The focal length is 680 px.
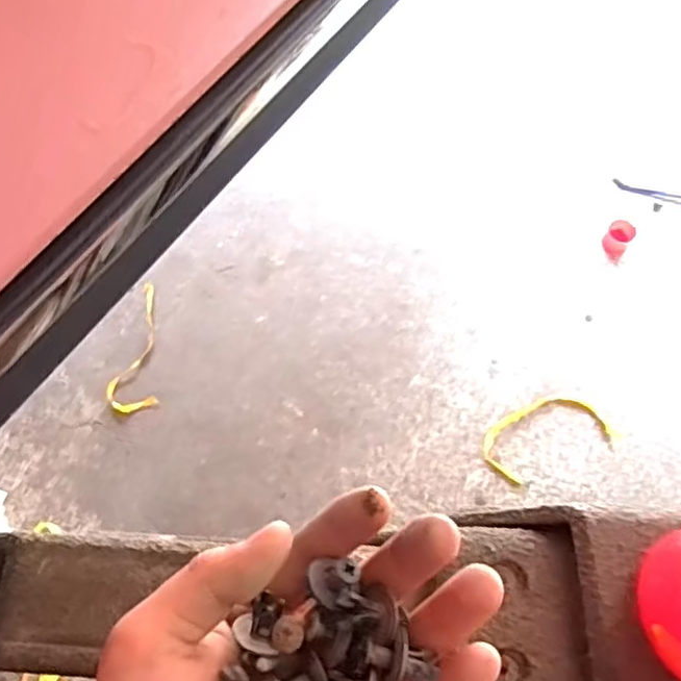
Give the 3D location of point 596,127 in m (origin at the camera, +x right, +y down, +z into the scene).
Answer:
(0.702, -0.588, 1.906)

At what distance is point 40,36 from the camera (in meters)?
0.665

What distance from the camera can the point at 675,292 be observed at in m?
1.636

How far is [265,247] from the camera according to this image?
166.0cm

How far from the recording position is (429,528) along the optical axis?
207 millimetres

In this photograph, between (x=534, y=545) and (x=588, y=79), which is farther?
(x=588, y=79)

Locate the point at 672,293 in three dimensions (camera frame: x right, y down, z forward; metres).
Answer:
(0.775, -0.111, 1.636)

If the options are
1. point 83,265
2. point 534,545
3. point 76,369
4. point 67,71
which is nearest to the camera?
point 83,265

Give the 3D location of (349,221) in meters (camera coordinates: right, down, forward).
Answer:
(0.021, -0.305, 1.729)

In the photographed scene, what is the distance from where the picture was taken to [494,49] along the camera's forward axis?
1.962 m

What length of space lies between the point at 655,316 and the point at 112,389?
125.1 centimetres

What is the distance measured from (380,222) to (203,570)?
1.599 meters

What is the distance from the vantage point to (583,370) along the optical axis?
4.991ft

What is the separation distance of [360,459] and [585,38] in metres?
1.517

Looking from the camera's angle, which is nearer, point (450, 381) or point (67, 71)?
point (67, 71)

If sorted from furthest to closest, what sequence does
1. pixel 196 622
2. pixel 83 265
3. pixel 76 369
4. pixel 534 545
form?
pixel 76 369
pixel 534 545
pixel 83 265
pixel 196 622

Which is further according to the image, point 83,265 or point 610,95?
point 610,95

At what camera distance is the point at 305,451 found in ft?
4.895

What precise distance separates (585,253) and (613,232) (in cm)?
7.8

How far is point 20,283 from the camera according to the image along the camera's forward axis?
213 millimetres

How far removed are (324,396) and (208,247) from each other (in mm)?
450

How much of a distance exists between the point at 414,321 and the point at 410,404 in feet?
0.672

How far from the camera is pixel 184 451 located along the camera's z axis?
1507 millimetres
